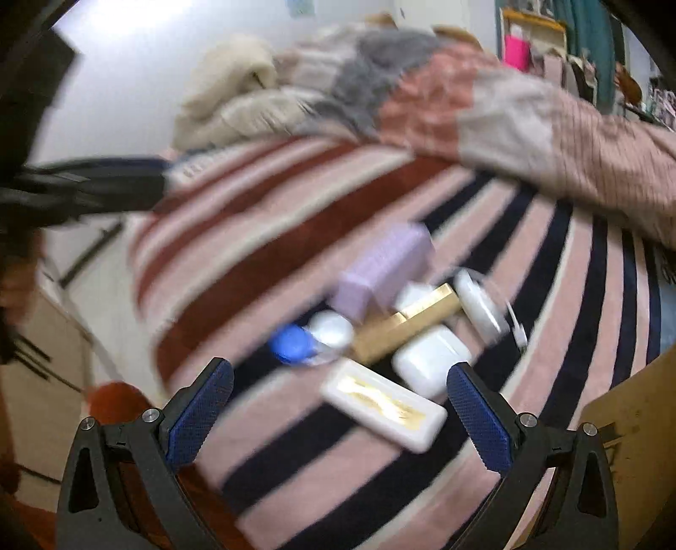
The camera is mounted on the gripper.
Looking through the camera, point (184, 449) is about 6.0 cm away.
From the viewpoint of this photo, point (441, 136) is 34.3 cm away.
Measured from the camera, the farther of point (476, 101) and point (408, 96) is point (408, 96).
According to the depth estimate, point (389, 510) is 11.7 cm from the camera.
